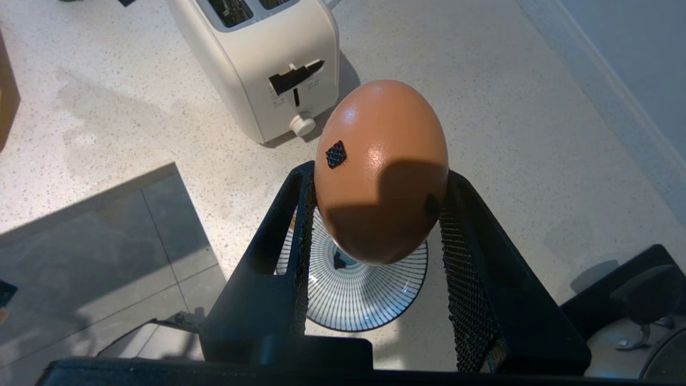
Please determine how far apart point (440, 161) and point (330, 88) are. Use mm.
321 millimetres
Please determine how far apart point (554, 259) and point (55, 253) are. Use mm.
1424 millimetres
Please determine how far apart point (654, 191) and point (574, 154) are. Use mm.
125 millimetres
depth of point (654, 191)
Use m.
0.478 metres
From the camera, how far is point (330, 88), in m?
0.399 metres
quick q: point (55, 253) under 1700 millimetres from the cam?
yes
